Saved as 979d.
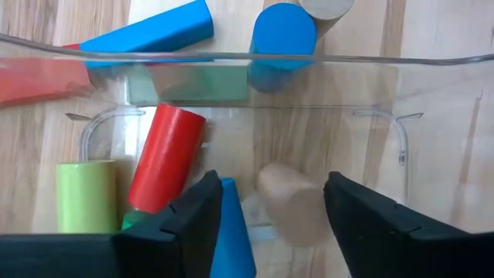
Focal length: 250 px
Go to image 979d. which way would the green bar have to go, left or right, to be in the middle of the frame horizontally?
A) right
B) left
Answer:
A
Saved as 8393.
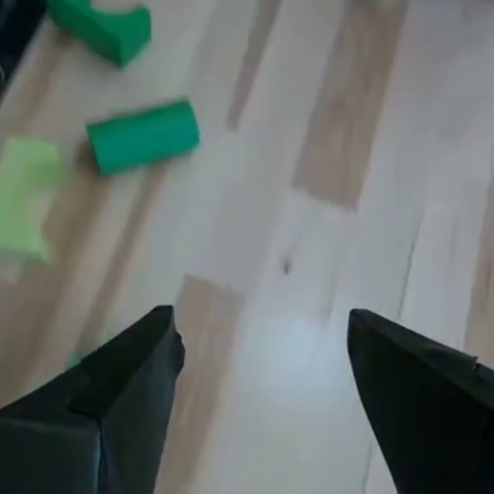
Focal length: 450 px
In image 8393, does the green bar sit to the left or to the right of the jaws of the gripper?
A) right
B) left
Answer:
B
